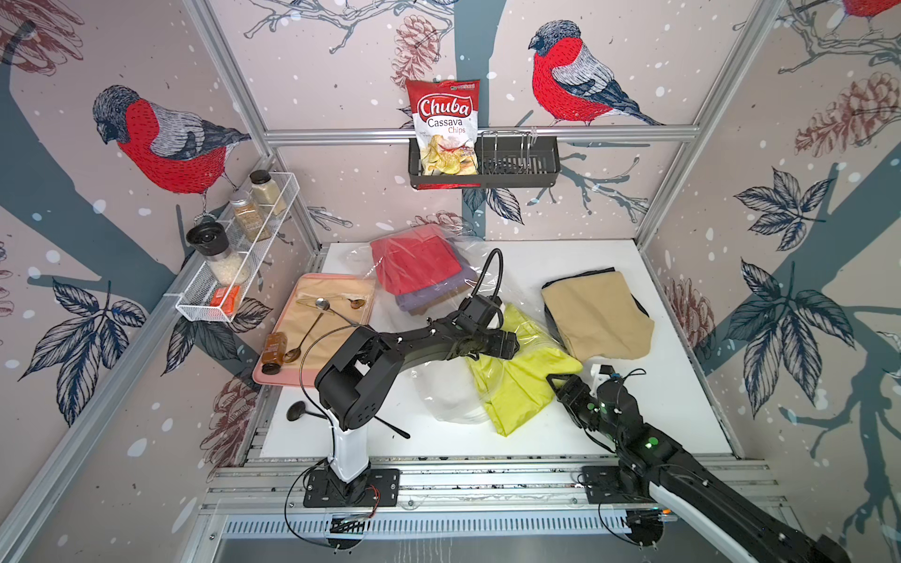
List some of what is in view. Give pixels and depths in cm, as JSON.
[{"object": "black trousers", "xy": [642, 308], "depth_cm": 98.9}, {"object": "yellow spice jar", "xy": [266, 193], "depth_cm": 82.1}, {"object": "clear acrylic spice shelf", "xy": [214, 289], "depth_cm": 71.4}, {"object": "amber sauce bottle", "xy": [276, 343], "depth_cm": 93.2}, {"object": "brown spice jar", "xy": [249, 218], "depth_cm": 75.5}, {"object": "black lid spice jar", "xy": [208, 238], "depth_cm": 64.9}]
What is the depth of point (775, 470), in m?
0.764
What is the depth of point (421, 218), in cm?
121.1
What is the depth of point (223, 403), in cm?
80.4
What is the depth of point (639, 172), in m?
1.090
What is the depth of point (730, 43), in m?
0.800
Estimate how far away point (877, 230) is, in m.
0.557
